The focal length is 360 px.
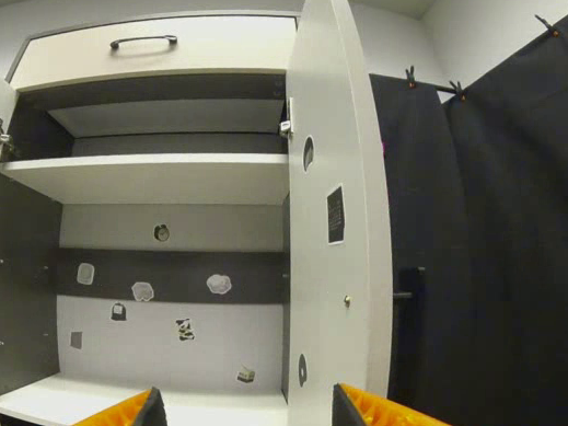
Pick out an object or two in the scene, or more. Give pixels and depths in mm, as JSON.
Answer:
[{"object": "white shoe cabinet", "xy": [153, 179], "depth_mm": 393}, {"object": "white bottom board", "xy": [197, 419], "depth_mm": 350}, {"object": "drawer", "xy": [153, 53], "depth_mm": 346}]

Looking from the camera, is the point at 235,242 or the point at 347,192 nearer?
the point at 347,192

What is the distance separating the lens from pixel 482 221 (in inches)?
30.46

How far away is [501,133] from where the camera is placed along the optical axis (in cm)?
71.8

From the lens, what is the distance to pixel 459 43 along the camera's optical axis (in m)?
1.405

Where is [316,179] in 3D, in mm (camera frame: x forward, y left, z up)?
(222, -21, 24)

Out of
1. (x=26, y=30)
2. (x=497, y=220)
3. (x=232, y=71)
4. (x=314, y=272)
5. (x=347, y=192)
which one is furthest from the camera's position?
(x=26, y=30)

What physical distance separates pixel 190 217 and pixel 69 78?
29.1 centimetres

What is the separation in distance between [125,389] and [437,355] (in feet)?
2.109

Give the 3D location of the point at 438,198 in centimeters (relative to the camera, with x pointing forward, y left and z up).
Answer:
(78.6, -37.2, 4.2)

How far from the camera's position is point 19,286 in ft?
1.179

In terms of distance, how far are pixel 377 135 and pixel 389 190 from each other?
25.78 inches

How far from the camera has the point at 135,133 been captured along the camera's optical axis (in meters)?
0.517

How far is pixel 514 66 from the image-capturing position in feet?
2.105

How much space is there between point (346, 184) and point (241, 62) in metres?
0.271

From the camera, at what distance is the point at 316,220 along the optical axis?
21.8cm

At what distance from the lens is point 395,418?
0.099 m

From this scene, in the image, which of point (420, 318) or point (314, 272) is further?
point (420, 318)
